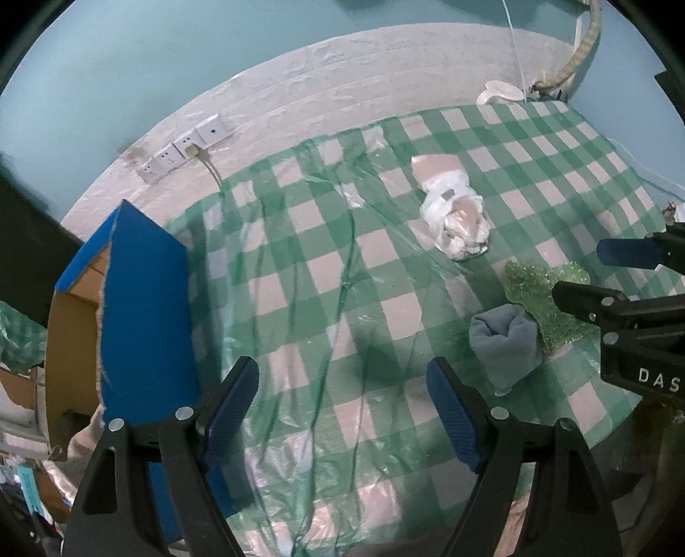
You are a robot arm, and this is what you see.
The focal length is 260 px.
Tell me: the white mug at [498, 92] or the grey-blue rolled sock at [505, 343], which is nearer the camera? -> grey-blue rolled sock
Of the wall socket strip at [180, 147] and the glittery green sheet at [543, 300], which one is farther from the camera? -> wall socket strip
How far into the scene is the spot at [233, 193], counting from the camera (cm)? Leave out the unit. -> 27.9
